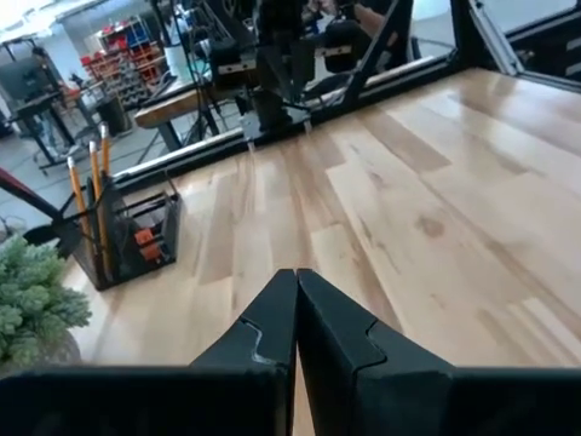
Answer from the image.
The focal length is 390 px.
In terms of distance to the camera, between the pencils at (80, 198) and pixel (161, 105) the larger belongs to pixel (161, 105).
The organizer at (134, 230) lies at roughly 19.9 in from the camera.
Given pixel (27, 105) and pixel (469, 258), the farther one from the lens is pixel (27, 105).
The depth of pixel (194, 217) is 21.8 in.
